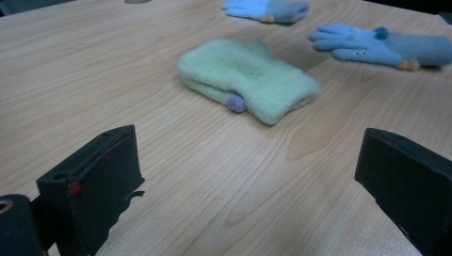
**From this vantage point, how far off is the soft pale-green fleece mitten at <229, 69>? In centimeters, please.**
19.5

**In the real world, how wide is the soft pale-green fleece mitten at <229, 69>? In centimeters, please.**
10.6

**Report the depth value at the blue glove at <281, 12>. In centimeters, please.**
31.3

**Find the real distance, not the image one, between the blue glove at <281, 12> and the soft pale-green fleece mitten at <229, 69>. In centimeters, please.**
17.6

